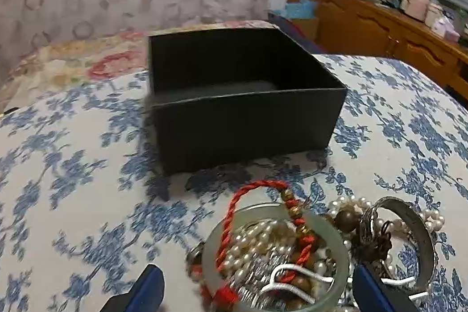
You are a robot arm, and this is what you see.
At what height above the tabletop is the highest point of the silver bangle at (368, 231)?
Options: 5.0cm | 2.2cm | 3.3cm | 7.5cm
2.2cm
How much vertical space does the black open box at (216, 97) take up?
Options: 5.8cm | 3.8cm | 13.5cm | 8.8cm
5.8cm
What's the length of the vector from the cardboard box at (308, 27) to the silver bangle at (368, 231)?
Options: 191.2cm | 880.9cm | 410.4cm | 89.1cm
191.2cm
